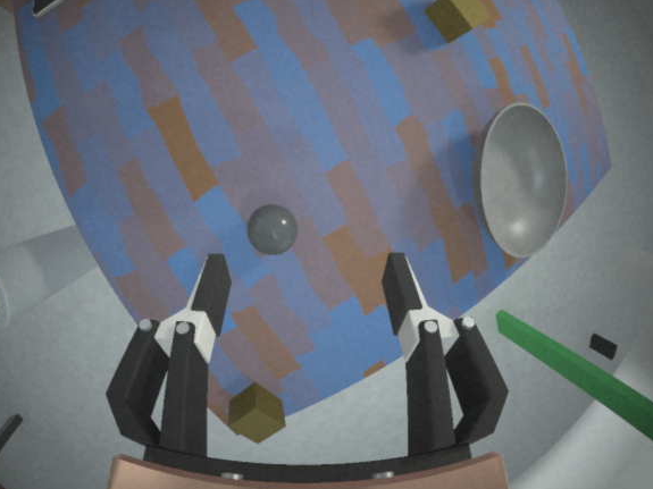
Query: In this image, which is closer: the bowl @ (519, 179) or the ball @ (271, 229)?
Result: ball
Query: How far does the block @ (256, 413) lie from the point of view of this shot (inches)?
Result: 9.2
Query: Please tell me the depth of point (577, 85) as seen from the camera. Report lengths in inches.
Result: 11.8
